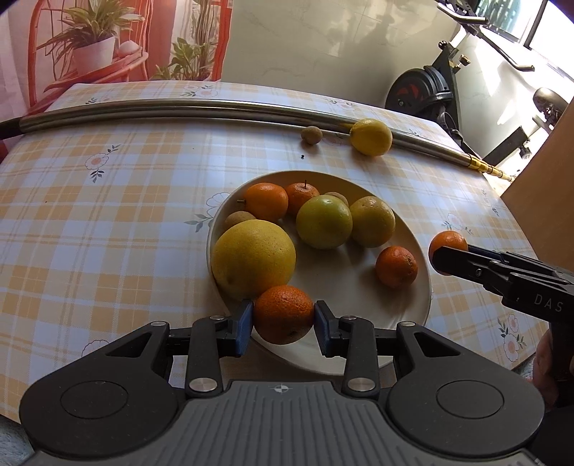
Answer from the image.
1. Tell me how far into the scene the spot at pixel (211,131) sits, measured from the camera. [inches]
Around 12.8 inches.
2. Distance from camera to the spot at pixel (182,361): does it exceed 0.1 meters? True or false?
true
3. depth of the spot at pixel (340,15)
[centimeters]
I'd say 99.8 centimeters.
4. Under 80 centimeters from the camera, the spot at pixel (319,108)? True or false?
true
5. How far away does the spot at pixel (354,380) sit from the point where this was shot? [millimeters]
The depth is 63 millimeters.
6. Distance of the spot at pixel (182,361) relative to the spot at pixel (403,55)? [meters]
Somewhere around 1.775 meters.
